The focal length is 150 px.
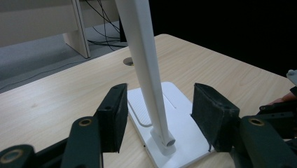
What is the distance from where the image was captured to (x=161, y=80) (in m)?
0.38

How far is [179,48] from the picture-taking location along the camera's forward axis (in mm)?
518

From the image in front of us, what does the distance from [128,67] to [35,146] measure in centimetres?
26.0

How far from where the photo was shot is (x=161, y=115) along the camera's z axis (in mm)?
161

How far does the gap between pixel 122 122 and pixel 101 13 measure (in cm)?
169.2

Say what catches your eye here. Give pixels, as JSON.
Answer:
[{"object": "white desk lamp", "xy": [149, 74]}]

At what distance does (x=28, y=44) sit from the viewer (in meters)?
1.91

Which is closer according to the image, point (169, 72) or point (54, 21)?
point (169, 72)

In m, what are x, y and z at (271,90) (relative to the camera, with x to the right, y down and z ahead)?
(0.296, 0.015, 0.360)

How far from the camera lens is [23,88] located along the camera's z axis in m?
0.33

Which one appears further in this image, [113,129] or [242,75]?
[242,75]

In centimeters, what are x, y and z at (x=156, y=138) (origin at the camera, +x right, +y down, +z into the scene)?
(1.2, 8.0, 22.7)

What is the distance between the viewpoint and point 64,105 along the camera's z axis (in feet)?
0.98

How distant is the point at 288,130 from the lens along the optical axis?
195mm

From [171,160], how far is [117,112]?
6.31 inches

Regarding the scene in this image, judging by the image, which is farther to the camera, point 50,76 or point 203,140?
point 50,76

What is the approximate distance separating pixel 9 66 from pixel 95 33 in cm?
104.8

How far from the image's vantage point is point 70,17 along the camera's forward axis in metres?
1.38
